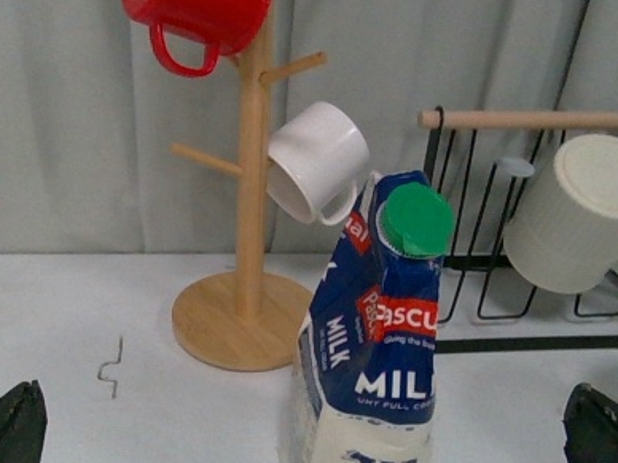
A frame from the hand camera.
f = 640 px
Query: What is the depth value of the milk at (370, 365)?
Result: 290 mm
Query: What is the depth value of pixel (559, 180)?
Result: 454 mm
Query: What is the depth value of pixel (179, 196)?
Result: 573 mm
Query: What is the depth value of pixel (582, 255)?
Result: 475 mm
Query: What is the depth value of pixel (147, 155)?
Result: 537 mm
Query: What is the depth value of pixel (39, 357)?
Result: 478 mm
